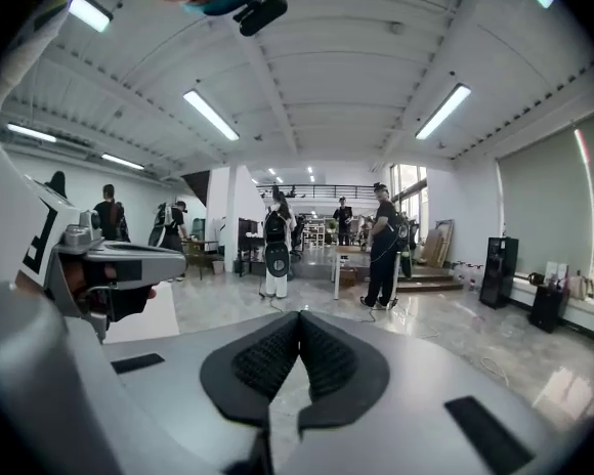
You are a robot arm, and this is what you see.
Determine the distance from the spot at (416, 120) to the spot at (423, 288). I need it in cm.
298.6 cm

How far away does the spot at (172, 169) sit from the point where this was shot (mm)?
3871 mm

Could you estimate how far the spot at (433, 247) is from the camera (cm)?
329.7 cm

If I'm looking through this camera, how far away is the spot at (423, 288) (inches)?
93.0 in

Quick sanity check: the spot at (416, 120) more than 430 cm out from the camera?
No

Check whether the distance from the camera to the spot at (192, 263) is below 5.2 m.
Yes

